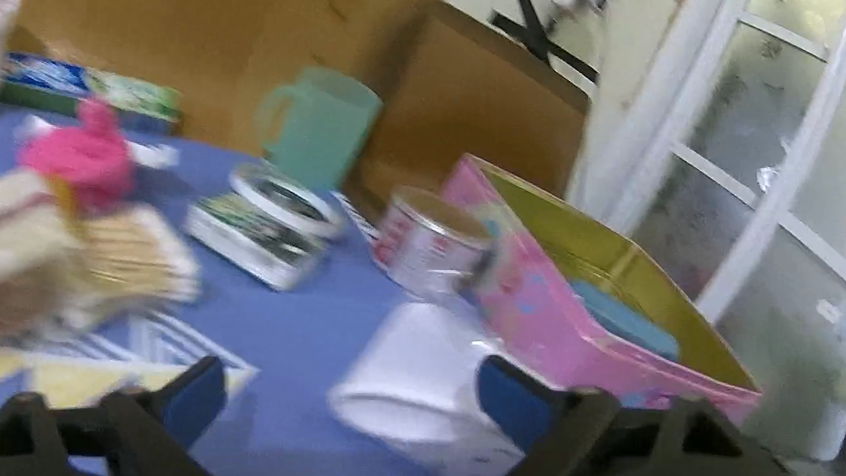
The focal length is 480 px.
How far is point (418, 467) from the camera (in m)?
0.193
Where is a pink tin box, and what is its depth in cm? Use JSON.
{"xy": [593, 324], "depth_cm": 25.0}
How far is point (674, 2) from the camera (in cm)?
58.8
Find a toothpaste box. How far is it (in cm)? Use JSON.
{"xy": [93, 87], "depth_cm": 35.2}
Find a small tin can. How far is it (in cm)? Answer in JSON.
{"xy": [429, 245], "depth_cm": 32.0}
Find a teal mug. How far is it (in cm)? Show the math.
Location: (319, 122)
Opposite edges: (265, 98), (360, 149)
Size in pixels = sqrt((360 - 265)^2 + (149 - 98)^2) = 108 px
True size ≈ 10.2 cm
Depth = focal length * true size / size in pixels = 480 * 10.2 / 108 = 45.3 cm
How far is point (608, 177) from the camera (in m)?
0.710
